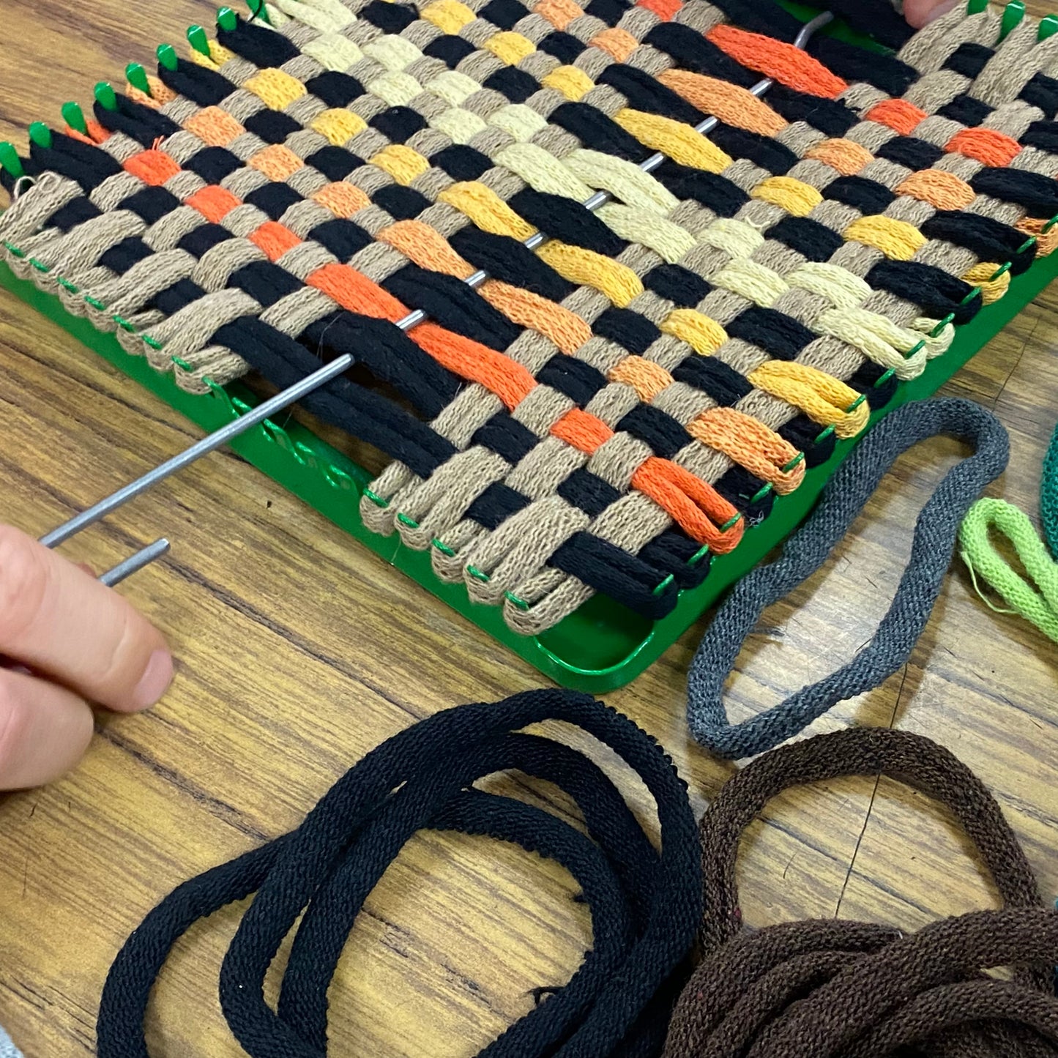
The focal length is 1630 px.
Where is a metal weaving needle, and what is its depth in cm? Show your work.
Position in the image: (339, 367)
Opposite edges: (47, 545), (827, 18)
Apparent size = sqrt((827 - 47)^2 + (545 - 18)^2) = 941 px
Real size ≈ 20.8 cm
Distance = focal length * real size / apparent size = 1630 * 20.8 / 941 = 36.0 cm
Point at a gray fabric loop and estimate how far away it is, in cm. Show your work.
Position in the image: (813, 558)
Opposite edges: (709, 748), (982, 408)
Apparent size = sqrt((982 - 709)^2 + (748 - 408)^2) = 436 px
Real size ≈ 9.8 cm
Distance = focal length * real size / apparent size = 1630 * 9.8 / 436 = 36.6 cm
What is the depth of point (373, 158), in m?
0.411
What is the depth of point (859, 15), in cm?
44.2
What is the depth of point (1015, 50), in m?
0.419
